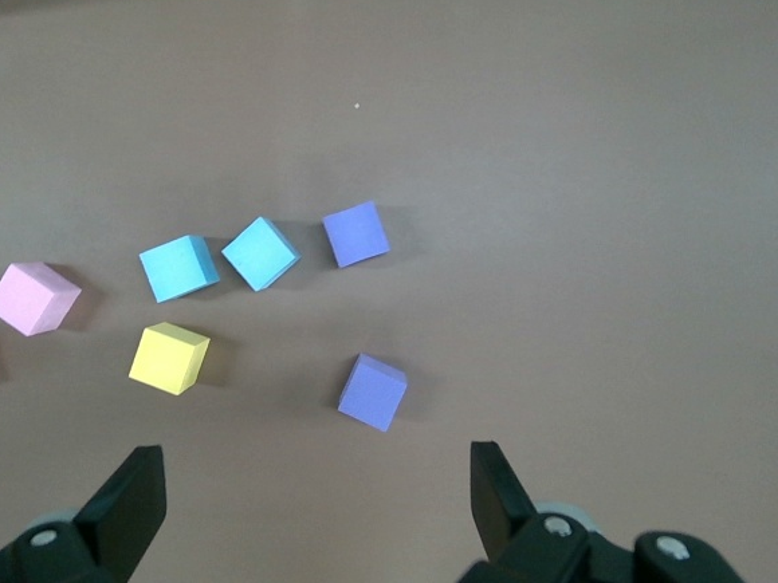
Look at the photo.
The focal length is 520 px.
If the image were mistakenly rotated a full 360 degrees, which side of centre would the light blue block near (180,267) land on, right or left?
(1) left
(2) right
1

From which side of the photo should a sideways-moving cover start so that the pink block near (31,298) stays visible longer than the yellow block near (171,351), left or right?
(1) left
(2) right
2

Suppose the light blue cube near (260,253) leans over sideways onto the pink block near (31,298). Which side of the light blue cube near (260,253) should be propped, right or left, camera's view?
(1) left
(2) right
1

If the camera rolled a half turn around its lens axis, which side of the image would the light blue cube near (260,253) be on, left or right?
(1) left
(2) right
2

